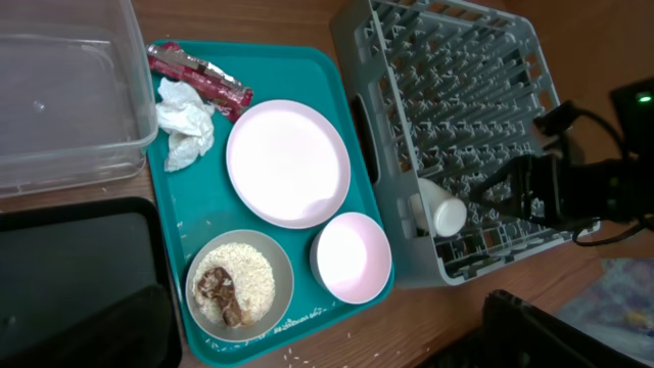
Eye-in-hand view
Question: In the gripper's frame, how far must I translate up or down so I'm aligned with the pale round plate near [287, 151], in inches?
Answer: Down by 3.8 in

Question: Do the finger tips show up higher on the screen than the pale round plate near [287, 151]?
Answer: No

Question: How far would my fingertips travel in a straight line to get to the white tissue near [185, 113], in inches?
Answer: 14.3 in

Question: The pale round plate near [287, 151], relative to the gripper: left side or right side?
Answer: Left

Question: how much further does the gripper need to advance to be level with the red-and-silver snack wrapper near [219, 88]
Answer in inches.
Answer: 14.4 in

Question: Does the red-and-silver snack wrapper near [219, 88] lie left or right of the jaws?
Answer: Left

